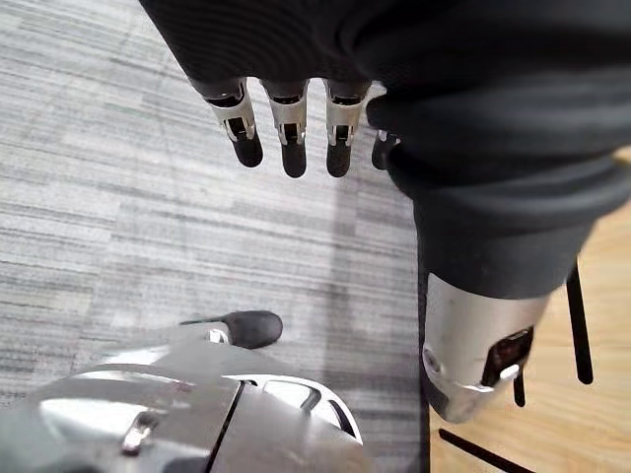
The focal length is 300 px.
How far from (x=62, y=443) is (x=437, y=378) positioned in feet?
0.537

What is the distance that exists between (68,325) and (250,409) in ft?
1.559

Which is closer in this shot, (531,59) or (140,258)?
(531,59)

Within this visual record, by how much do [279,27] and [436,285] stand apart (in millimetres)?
70

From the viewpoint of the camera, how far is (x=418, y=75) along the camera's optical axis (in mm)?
49

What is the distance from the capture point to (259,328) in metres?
0.524

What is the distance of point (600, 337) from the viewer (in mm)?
275

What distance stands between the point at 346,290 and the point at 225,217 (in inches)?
11.06

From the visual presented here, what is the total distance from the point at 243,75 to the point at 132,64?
2.252 ft

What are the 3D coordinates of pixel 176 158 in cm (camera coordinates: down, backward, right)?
(-16.8, -57.1, -28.4)

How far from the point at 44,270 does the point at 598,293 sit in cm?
73.7

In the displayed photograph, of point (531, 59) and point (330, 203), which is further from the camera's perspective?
point (330, 203)

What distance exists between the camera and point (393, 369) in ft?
1.987

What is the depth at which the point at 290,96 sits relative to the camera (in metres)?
0.115

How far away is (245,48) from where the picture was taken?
7.6 cm

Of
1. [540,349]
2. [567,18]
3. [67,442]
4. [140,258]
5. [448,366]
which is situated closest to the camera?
[567,18]

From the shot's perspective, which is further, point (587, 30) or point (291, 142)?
point (291, 142)

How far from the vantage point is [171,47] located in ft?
0.271

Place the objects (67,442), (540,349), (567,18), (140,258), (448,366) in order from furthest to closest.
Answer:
1. (140,258)
2. (540,349)
3. (67,442)
4. (448,366)
5. (567,18)

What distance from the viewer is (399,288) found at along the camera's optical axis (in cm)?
64.7

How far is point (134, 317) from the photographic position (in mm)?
502

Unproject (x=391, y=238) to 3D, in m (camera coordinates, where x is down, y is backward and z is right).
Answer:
(-0.015, -0.668, 0.151)

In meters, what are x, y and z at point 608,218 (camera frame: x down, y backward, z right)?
(-0.026, -0.289, 0.277)
